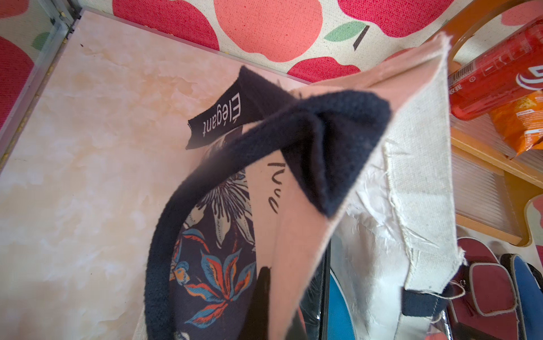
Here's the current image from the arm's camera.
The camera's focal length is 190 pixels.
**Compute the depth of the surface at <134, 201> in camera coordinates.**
roughly 258 millimeters

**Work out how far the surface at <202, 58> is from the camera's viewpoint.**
roughly 349 millimeters

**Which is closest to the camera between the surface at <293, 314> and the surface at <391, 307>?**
the surface at <293, 314>

